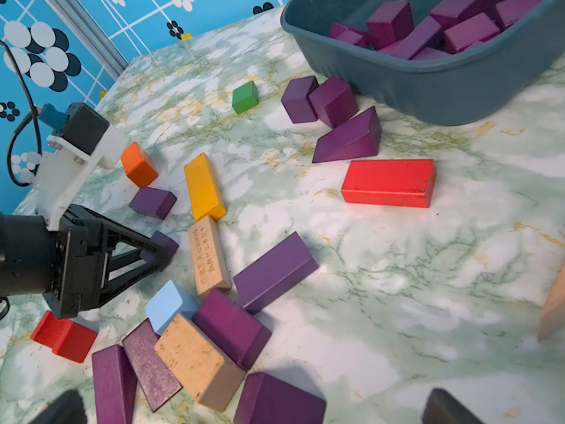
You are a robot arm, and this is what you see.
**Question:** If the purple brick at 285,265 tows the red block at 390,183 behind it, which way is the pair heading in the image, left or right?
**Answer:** Left.

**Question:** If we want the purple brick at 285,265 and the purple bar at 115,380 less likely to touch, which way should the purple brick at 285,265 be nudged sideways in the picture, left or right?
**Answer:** Right.

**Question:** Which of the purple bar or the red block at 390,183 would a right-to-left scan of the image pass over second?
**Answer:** The purple bar.

